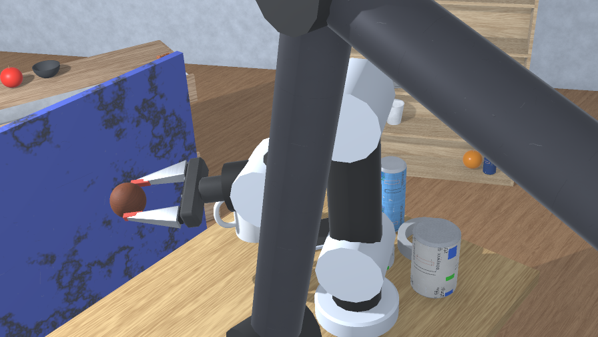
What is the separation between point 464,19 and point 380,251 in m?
1.945

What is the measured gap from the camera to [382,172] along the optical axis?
48.35 inches

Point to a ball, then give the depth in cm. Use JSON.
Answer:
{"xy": [127, 198], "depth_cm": 110.9}

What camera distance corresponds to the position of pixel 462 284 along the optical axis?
46.05 inches

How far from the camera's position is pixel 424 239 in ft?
3.600

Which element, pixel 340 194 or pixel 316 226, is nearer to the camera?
pixel 316 226

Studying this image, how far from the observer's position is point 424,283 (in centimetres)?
113.0

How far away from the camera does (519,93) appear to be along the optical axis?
1.554 feet

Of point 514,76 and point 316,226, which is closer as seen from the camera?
point 514,76

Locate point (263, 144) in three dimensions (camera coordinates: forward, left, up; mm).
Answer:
(1102, 55, 36)

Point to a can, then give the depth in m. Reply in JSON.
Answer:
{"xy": [394, 189], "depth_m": 1.239}

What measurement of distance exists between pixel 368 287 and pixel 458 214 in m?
1.820

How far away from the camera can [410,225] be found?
1273 millimetres

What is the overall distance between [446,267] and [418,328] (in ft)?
0.340

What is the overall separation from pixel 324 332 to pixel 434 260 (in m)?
0.201

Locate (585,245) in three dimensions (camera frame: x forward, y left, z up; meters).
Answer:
(2.582, -1.029, -0.274)

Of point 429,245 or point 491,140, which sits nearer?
point 491,140

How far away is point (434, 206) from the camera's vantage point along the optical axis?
282.3 cm

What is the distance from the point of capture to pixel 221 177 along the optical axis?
107.2 centimetres
